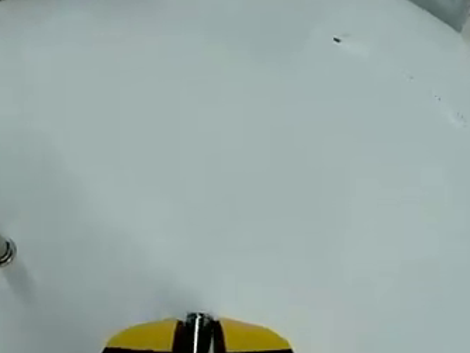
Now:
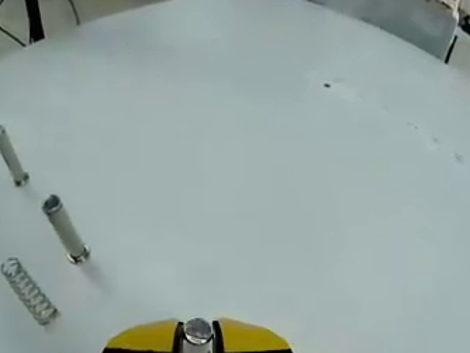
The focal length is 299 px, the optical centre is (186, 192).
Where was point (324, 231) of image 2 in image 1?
[328, 231]
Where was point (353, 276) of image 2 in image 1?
[362, 297]
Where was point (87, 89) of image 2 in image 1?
[48, 42]
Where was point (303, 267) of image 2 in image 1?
[294, 285]
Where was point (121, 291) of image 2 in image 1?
[46, 307]
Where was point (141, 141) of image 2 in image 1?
[96, 101]
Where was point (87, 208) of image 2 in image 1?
[19, 191]
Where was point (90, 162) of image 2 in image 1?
[32, 130]
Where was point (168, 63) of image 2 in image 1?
[146, 11]
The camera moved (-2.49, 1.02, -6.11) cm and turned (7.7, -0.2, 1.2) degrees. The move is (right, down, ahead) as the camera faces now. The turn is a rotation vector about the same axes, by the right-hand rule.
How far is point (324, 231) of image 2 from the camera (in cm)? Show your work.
In image 1: (328, 231)
Lens distortion: too large to triangulate
Estimated depth ≈ 20.7 cm
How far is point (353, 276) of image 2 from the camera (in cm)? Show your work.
In image 1: (362, 297)
Lens distortion: too large to triangulate
Estimated depth ≈ 18.1 cm
